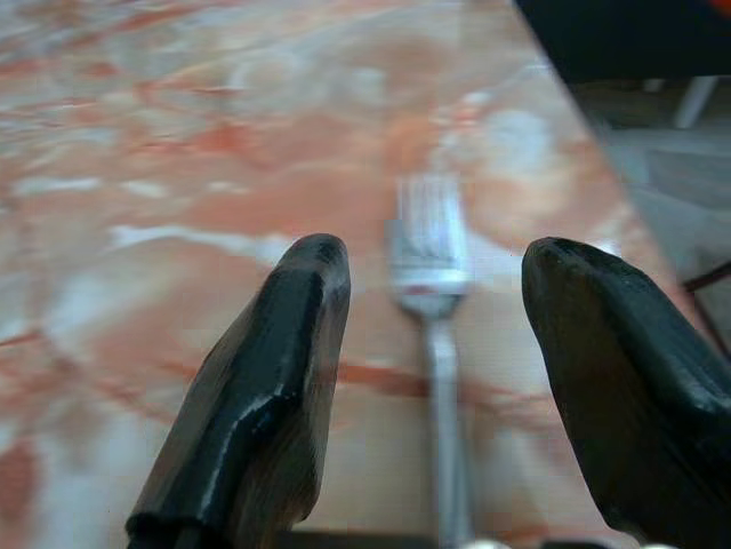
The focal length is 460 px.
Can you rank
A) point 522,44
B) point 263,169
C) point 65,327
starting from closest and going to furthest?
1. point 65,327
2. point 263,169
3. point 522,44

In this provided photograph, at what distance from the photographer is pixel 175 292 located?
0.480 ft

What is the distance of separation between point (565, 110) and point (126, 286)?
197 mm

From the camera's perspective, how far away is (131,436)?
0.114 metres

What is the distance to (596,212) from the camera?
158mm

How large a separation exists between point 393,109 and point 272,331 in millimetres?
180

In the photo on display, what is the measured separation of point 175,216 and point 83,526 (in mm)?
108

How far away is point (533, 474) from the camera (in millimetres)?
84

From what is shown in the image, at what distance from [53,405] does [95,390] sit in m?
0.011

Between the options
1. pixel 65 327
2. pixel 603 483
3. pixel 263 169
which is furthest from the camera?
pixel 263 169

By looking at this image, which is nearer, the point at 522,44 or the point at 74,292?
the point at 74,292

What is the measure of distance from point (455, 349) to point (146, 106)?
217 millimetres

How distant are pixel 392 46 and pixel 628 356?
10.17 inches

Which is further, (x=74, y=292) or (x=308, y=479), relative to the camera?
(x=74, y=292)

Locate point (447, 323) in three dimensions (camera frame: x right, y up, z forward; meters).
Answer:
(0.022, -0.014, 0.122)

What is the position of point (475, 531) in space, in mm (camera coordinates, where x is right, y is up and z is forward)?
(20, -48, 82)

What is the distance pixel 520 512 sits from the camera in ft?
0.264

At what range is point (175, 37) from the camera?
1.043 feet

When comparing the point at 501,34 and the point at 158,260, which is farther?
the point at 501,34

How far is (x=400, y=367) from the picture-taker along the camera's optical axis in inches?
4.55

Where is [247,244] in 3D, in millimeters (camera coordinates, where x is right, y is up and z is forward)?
(-41, 9, 160)

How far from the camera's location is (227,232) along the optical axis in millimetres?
165

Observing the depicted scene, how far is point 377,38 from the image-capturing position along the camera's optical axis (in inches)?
11.23
